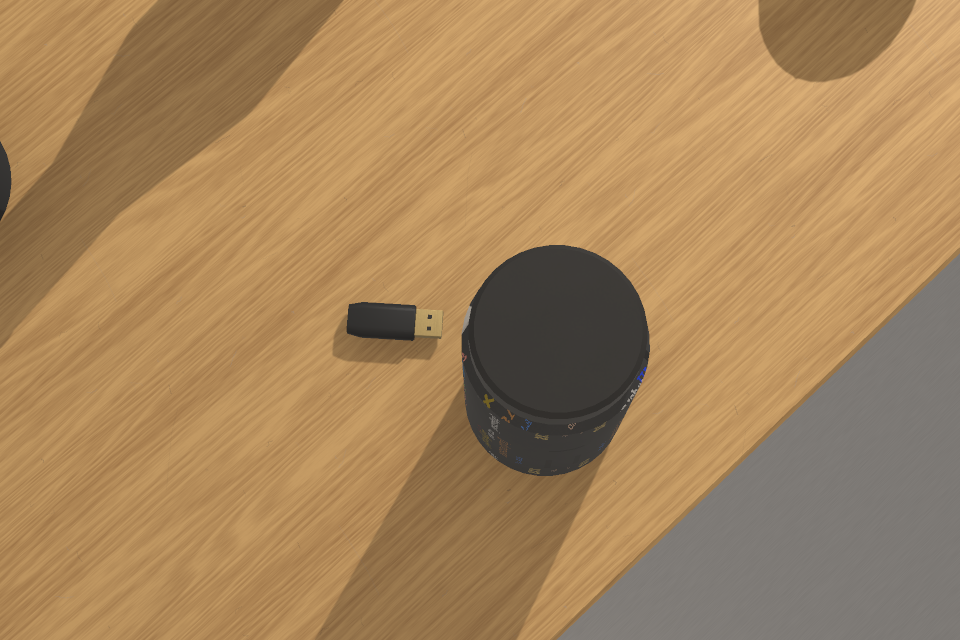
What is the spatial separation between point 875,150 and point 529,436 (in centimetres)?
24.3

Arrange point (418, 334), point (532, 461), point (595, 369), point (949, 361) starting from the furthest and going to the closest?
1. point (949, 361)
2. point (418, 334)
3. point (532, 461)
4. point (595, 369)

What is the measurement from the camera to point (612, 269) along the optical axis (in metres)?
0.525

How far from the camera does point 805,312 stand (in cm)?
65.5

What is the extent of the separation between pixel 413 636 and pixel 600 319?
0.182 metres

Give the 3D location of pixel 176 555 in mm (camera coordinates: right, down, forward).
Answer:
(-130, 101, 630)

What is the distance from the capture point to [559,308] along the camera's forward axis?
0.522 meters

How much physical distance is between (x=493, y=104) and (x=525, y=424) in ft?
0.667

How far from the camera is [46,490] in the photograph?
0.637 metres

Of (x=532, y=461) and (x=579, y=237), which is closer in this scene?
(x=532, y=461)

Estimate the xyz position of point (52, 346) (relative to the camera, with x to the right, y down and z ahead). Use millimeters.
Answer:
(-190, 12, 653)

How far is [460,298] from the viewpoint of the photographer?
2.157ft

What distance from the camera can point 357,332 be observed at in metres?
0.646

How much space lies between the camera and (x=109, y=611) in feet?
2.049

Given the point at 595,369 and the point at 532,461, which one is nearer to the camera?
the point at 595,369

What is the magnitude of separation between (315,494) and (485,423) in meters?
0.103

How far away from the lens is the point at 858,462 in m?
1.392
